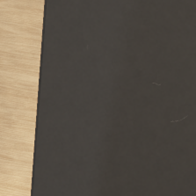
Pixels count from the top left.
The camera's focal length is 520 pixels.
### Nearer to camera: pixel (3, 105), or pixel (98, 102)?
pixel (98, 102)

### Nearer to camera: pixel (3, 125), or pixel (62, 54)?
pixel (62, 54)

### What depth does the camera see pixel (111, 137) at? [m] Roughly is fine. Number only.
0.29

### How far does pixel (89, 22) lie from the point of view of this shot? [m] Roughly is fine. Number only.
0.27

